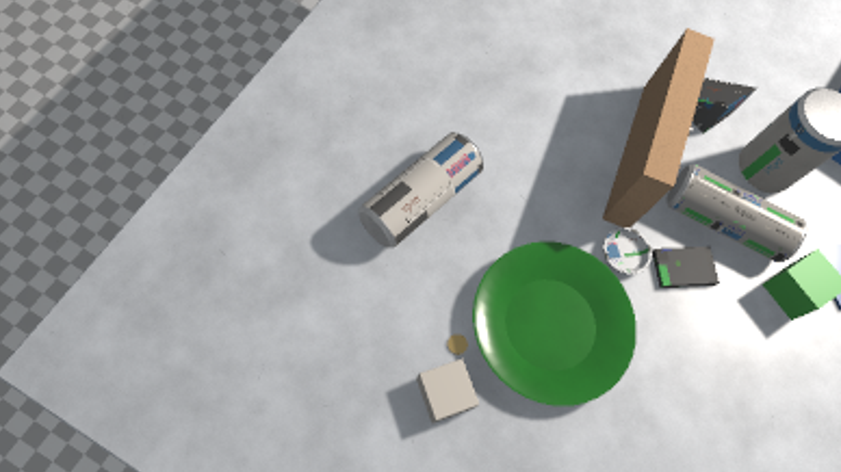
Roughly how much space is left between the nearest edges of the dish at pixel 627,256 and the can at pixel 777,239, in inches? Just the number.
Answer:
2
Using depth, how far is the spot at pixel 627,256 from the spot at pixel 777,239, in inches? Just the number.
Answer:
6
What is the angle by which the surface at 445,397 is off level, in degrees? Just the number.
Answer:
0
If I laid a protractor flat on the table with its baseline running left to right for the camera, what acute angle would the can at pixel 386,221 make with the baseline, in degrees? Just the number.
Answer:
44
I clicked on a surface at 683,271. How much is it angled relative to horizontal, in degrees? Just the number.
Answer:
0
